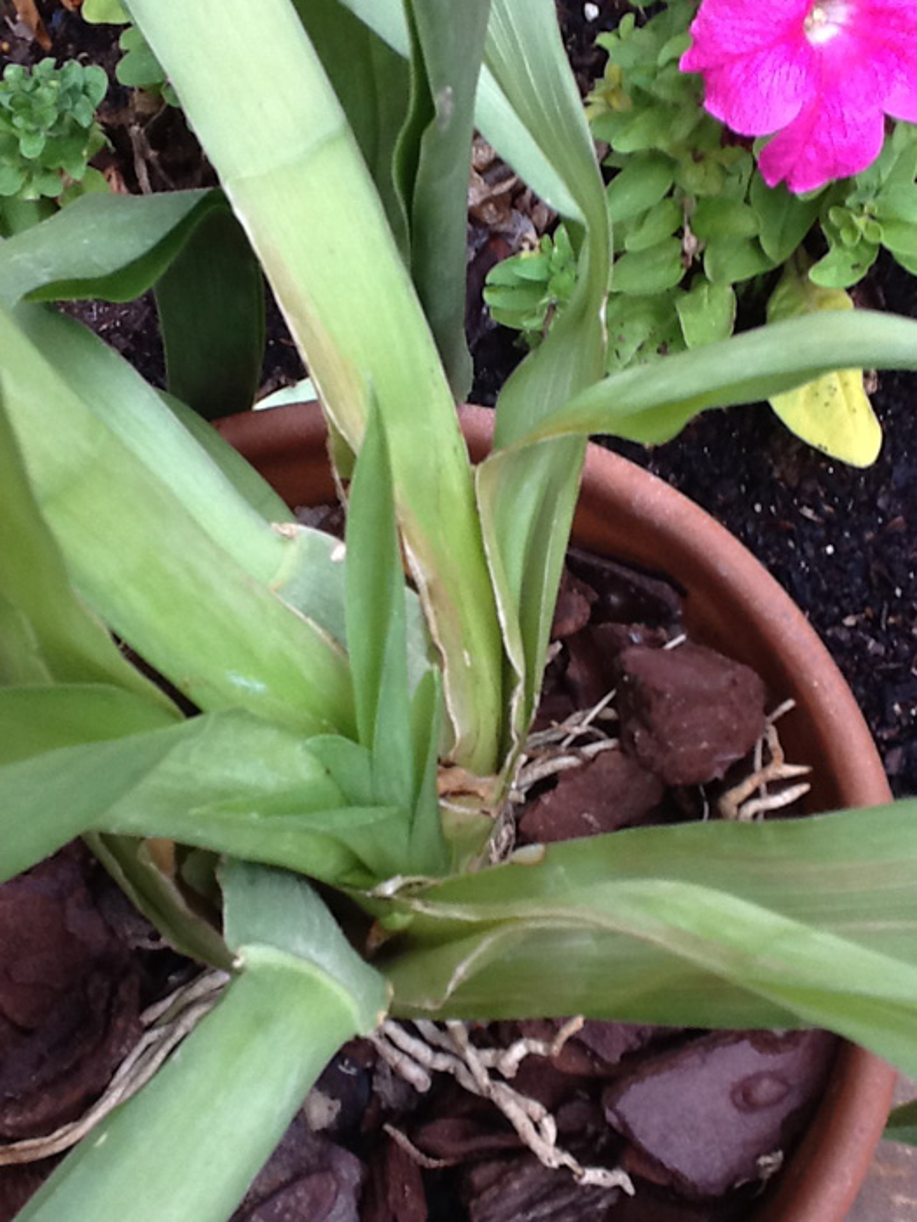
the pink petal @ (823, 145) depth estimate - 428 millimetres.
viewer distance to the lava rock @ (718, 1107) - 359 millimetres.
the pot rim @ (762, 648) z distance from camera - 390 millimetres.
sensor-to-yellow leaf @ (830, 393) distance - 488 millimetres.
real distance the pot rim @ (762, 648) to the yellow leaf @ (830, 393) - 126 millimetres.
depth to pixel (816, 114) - 427 millimetres.
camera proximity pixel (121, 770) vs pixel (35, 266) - Pixel (121, 770).
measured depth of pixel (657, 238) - 473 millimetres.
